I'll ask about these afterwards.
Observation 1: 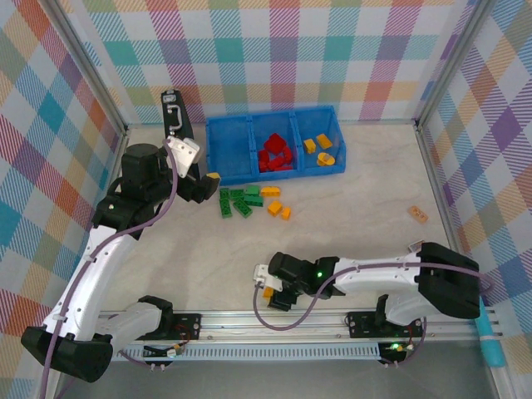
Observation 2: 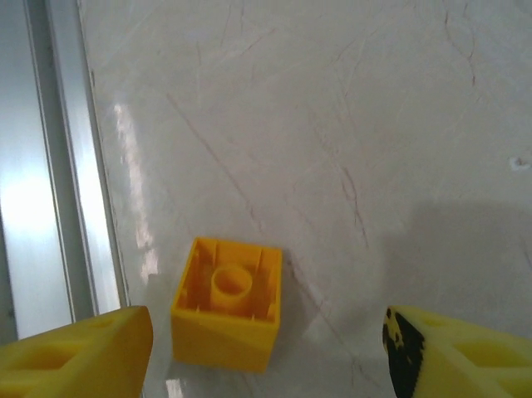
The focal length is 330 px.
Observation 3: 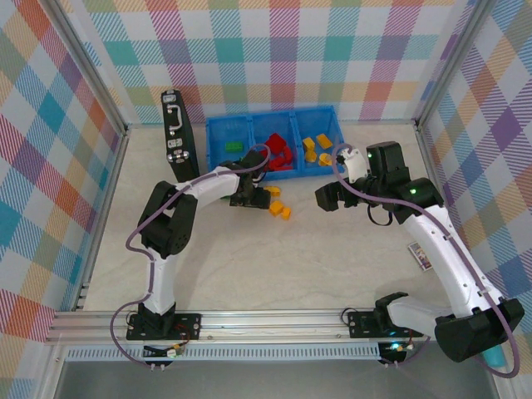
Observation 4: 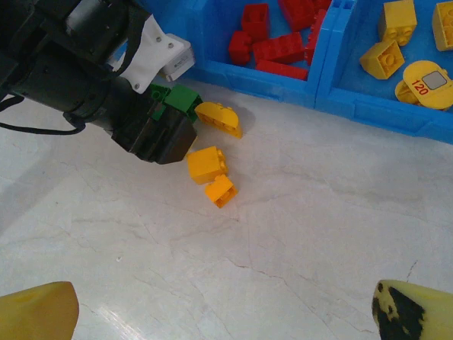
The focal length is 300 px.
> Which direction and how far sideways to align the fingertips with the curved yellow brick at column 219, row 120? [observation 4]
left: 0.1 inches
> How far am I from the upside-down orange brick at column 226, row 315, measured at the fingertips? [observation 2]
~0.7 inches
